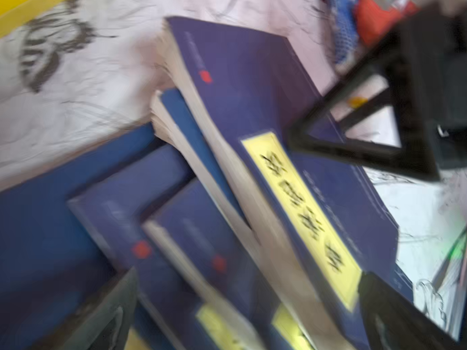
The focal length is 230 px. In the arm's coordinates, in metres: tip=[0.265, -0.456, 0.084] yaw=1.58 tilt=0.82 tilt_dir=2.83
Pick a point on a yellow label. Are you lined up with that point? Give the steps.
Yellow label: pixel (328, 249)
Where the gripper would land if it went straight down: (228, 274)
Error right in the picture: about 0.056 m
Error up in the picture: about 0.009 m
Picture right, in the arm's axes = (cos(yaw), sin(yaw)) = (cos(1.58), sin(1.58)) = (-0.009, 1.000)
Picture up, in the arm's axes = (-sin(yaw), cos(yaw)) = (-1.000, -0.009)
Move = error right * picture right + error up * picture up = 0.056 * (-0.009, 1.000) + 0.009 * (-1.000, -0.009) = (-0.010, 0.056) m
Target = tip + move = (0.265, -0.456) + (-0.010, 0.056) = (0.255, -0.400) m
Length of the move = sqrt((-0.010)^2 + 0.056^2) = 0.057 m
Lined up (within 0.02 m)? 0.057 >= 0.02, so no
